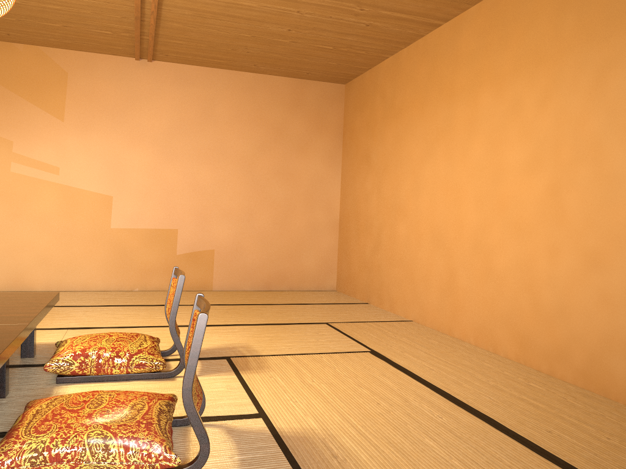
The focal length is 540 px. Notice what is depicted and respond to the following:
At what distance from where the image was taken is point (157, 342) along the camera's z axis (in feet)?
10.2

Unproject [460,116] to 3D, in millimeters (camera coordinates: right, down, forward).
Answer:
(1132, -994, 4174)

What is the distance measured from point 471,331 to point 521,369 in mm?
679

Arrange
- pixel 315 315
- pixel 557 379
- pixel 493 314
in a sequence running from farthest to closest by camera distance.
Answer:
pixel 315 315 → pixel 493 314 → pixel 557 379

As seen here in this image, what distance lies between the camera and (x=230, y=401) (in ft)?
8.27

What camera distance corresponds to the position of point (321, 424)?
229 centimetres

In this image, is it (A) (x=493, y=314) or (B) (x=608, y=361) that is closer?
(B) (x=608, y=361)

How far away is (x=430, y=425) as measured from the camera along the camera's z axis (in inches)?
91.6

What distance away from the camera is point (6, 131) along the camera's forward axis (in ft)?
17.9

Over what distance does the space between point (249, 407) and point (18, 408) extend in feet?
3.24

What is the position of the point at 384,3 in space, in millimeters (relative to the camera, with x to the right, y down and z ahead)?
(533, -1814, 4058)

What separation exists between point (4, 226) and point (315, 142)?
11.3ft

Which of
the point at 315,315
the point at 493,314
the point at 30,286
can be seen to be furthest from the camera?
the point at 30,286

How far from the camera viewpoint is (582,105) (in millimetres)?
3025

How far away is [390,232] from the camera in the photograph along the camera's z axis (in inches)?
207

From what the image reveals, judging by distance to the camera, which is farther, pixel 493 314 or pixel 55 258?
pixel 55 258

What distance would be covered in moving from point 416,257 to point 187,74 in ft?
10.6

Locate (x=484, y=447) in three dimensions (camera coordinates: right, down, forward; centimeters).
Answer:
(67, 79, 212)

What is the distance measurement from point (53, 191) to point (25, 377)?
3.34 metres

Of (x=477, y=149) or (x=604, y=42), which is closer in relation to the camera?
(x=604, y=42)

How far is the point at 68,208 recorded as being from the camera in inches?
223

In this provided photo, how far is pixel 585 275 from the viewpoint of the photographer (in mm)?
2974

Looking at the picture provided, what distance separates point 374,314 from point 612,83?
2.87 meters
